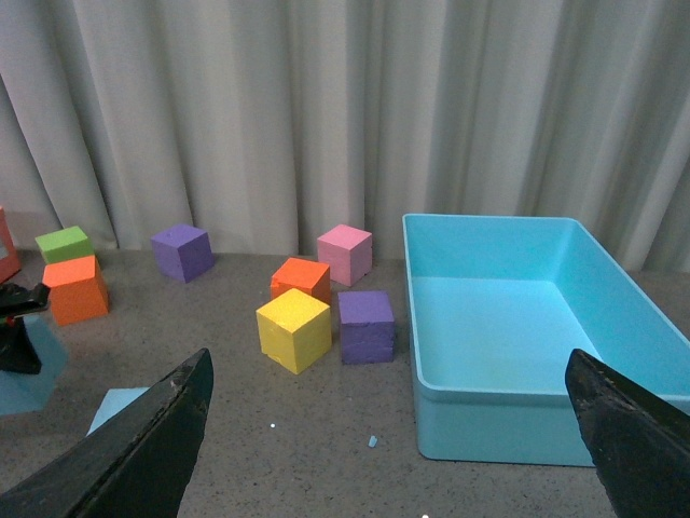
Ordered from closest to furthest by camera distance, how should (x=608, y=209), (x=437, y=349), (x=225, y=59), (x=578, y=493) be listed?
(x=578, y=493), (x=437, y=349), (x=225, y=59), (x=608, y=209)

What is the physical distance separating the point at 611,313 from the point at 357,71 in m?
0.433

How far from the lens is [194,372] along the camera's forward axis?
0.298 feet

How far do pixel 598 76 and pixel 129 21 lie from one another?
2.071ft

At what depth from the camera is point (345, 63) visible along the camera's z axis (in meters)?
0.560

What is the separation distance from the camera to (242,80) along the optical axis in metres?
0.572

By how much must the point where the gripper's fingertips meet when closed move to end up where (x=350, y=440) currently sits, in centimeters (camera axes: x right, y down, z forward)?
(-0.3, 14.3, 30.1)

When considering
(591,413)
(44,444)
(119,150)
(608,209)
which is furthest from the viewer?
(608,209)

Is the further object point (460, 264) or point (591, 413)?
point (460, 264)

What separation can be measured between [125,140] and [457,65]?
482 millimetres

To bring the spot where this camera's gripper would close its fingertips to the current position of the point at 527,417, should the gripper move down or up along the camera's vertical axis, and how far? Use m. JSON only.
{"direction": "down", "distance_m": 0.098}

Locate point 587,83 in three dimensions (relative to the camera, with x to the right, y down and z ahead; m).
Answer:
(0.343, -0.257, 0.605)

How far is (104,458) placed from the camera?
6.8cm

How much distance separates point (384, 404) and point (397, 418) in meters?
0.022

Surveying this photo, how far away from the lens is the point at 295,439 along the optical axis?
403 mm

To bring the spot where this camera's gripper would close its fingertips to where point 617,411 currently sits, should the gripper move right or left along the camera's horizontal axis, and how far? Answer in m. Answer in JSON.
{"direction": "right", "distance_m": 0.044}

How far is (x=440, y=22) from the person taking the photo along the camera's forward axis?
54.0 cm

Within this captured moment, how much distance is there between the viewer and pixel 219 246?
28.88 inches

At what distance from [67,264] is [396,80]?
51.8 centimetres

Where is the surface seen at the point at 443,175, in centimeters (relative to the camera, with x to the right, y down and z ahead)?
(15.2, -13.8, 66.5)

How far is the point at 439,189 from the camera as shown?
67.2 centimetres

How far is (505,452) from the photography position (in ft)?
1.204

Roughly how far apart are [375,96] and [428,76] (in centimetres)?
8.2

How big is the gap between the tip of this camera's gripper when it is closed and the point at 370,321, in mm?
362

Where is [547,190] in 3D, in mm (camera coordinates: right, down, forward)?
(329, -120, 697)

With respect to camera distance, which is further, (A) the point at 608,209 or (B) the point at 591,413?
(A) the point at 608,209

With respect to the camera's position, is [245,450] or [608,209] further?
[608,209]
